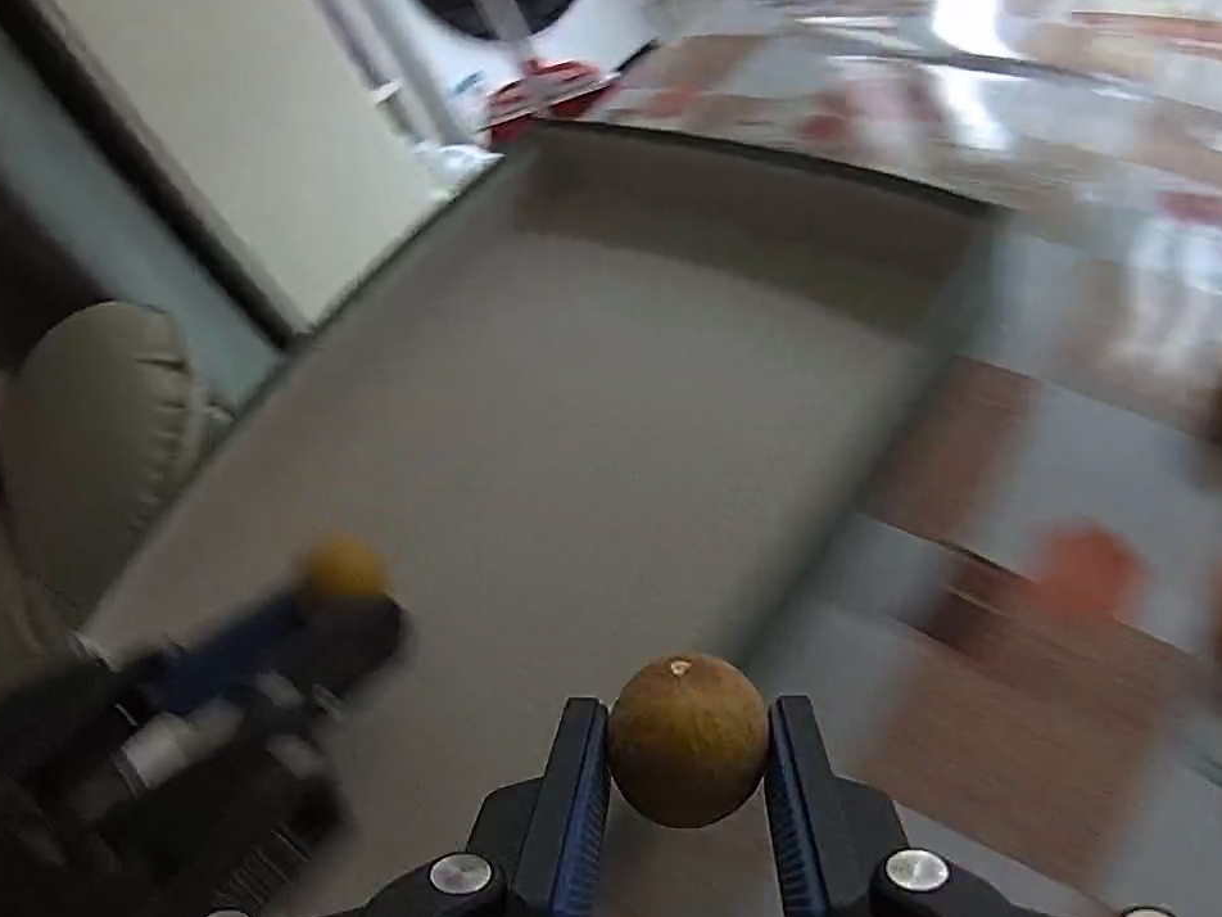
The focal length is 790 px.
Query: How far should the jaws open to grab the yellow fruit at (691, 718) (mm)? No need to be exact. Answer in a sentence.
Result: The physical width of the yellow fruit at (691, 718) comes out to 22 mm.
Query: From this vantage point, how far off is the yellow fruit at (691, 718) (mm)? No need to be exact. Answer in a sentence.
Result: The depth at the yellow fruit at (691, 718) is 105 mm.
